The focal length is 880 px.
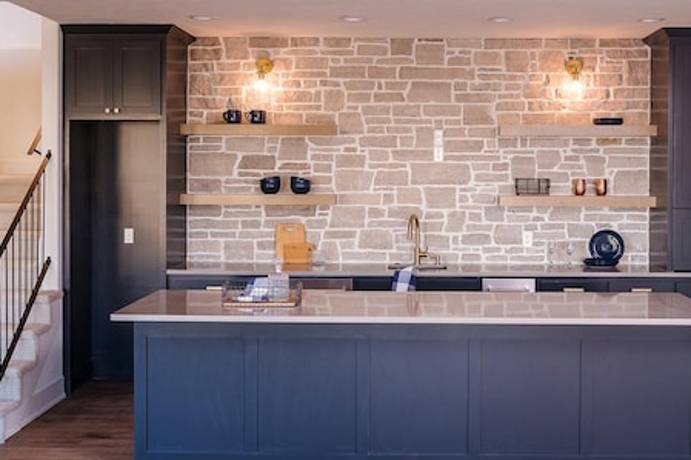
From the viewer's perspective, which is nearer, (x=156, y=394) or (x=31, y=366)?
(x=156, y=394)

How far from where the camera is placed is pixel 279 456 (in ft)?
16.2

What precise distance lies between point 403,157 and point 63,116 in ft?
8.93

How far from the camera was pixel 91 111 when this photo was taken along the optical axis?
271 inches

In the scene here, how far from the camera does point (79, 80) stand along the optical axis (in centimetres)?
689

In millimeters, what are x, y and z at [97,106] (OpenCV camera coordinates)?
(-1911, -953, 6880)

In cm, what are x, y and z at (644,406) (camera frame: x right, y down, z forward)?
(164, 97, 479)

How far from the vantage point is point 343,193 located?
7.40m

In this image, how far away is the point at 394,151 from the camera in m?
7.36

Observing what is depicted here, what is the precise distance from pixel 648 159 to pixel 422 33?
217 centimetres

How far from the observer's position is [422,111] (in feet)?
24.0

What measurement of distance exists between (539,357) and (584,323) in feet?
1.11

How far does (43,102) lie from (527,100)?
387cm

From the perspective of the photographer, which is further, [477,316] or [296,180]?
[296,180]

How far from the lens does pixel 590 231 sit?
287 inches

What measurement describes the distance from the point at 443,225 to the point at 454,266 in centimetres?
36

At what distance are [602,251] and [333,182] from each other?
230 cm

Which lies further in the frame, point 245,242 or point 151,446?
point 245,242

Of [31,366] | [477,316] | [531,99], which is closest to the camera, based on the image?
[477,316]

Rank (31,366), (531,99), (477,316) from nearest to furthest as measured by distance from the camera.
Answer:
(477,316) → (31,366) → (531,99)

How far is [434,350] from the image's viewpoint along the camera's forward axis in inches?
190

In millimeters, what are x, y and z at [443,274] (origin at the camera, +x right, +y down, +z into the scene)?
(764, 346, 6799)

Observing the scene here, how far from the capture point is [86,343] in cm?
736
